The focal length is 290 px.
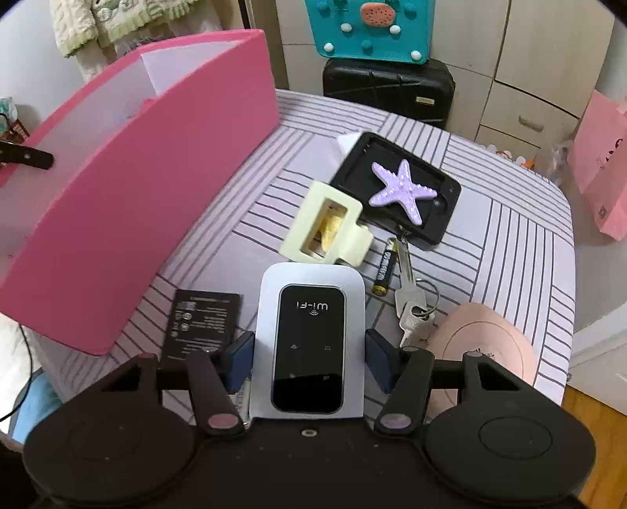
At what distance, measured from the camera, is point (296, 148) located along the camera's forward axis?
10.47 inches

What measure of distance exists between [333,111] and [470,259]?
0.217 m

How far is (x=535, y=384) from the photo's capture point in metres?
0.148

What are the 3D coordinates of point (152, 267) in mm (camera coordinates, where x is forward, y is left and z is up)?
(203, 120, 3)

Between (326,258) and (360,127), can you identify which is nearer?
(326,258)

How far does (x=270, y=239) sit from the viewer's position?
218mm

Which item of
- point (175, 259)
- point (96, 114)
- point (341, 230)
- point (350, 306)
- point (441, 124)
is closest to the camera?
point (350, 306)

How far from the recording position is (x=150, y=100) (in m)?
0.310

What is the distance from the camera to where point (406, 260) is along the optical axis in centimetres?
19.5

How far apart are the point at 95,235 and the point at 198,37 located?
0.233 metres

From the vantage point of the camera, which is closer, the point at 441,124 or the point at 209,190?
the point at 209,190

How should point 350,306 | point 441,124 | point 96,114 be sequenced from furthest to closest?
1. point 441,124
2. point 96,114
3. point 350,306

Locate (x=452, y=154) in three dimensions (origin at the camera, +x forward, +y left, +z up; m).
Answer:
(0.251, -0.144, 0.117)

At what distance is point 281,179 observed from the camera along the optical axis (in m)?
0.247

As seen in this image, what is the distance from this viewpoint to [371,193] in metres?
0.196

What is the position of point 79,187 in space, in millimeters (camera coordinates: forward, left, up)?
(120, 126, 46)

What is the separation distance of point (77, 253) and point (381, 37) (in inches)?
30.45

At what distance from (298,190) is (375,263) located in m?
0.092

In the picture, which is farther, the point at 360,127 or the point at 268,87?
the point at 360,127

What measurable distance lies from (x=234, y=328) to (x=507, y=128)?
1.067 metres

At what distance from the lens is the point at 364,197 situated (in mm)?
192

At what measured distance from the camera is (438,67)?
602mm

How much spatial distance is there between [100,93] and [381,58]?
0.666 m
